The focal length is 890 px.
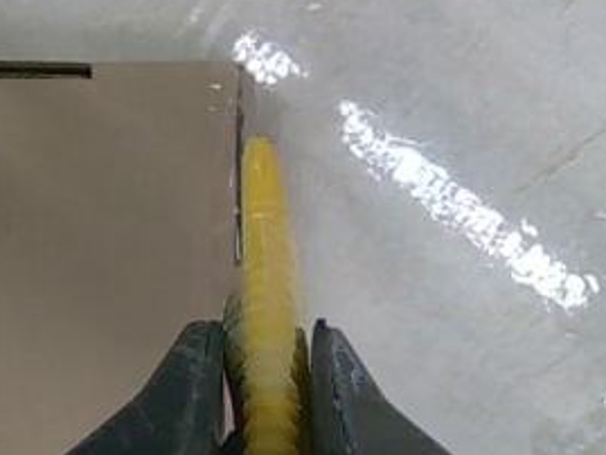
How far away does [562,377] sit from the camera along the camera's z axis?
0.288 metres

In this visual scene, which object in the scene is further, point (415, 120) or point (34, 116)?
point (415, 120)

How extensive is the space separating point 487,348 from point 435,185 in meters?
0.055

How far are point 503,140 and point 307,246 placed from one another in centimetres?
6.9

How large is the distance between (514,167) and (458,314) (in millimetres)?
49

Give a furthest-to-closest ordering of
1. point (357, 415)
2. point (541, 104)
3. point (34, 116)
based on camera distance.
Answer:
point (541, 104)
point (34, 116)
point (357, 415)

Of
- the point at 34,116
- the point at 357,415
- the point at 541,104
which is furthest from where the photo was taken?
the point at 541,104

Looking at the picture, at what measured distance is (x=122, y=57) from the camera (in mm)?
273

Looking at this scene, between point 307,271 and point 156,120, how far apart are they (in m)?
0.072

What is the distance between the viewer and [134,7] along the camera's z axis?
271mm

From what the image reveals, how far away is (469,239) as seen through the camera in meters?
0.282

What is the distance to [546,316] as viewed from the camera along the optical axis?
0.285 meters

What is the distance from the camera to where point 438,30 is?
27.3cm

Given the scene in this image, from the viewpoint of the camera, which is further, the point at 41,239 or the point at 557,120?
the point at 557,120

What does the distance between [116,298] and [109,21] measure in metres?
0.087

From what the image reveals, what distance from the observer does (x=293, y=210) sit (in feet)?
0.918

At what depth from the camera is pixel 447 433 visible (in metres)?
0.290

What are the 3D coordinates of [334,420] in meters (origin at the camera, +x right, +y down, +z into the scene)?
(0.004, 0.022, 0.100)

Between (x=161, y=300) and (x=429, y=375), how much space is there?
3.67 inches

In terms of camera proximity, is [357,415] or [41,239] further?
[41,239]

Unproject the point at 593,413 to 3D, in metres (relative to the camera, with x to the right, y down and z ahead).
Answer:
(0.094, 0.060, 0.290)

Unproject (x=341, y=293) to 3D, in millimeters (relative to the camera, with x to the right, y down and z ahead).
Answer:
(12, 21, 284)

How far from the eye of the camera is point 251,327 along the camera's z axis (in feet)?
0.443
